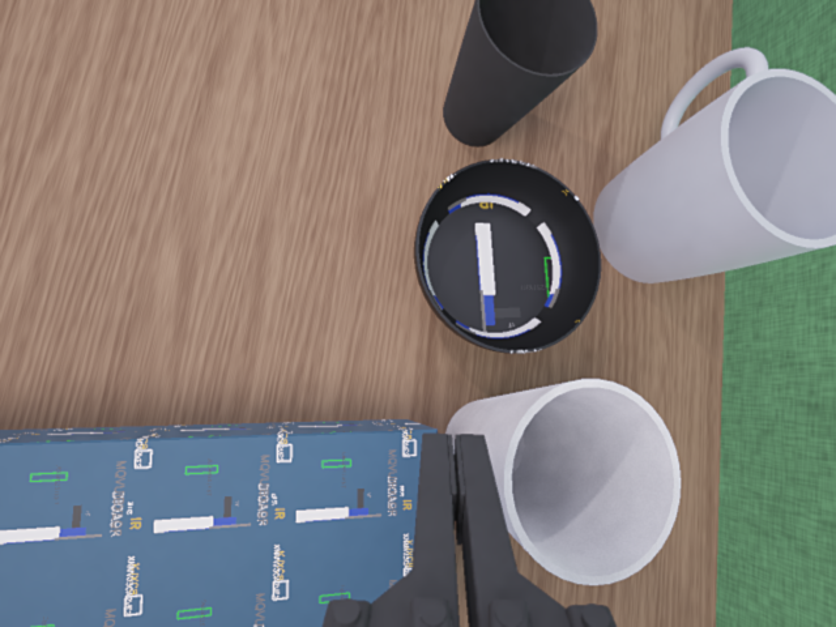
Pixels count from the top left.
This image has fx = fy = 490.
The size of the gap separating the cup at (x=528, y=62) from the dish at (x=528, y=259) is 2 cm.
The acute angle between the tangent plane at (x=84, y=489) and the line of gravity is 90 degrees.
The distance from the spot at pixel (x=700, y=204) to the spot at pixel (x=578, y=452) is 14 cm.
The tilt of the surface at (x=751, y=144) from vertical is 2 degrees.
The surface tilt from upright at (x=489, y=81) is 6 degrees.
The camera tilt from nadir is 16 degrees.
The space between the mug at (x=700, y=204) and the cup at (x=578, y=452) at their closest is 11 cm.
